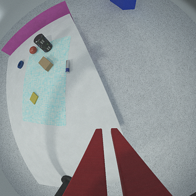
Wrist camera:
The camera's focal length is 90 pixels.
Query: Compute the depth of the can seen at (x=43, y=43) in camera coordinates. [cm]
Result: 36.6 centimeters
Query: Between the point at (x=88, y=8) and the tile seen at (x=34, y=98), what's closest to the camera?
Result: The tile seen at (x=34, y=98)
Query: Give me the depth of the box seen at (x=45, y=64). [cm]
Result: 40.3 centimeters
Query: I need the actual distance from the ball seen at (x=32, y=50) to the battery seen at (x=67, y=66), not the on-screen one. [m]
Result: 0.322 meters
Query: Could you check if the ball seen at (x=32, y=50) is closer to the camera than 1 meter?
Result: Yes
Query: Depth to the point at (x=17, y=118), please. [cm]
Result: 43.2 centimeters
